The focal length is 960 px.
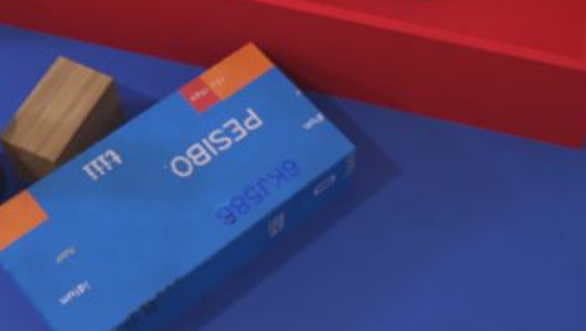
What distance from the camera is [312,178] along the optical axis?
1.617 feet

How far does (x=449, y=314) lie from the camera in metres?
0.500

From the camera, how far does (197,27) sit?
1.769 feet

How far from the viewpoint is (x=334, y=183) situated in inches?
20.34

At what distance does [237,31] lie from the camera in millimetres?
532

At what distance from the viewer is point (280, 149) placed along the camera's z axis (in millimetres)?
501
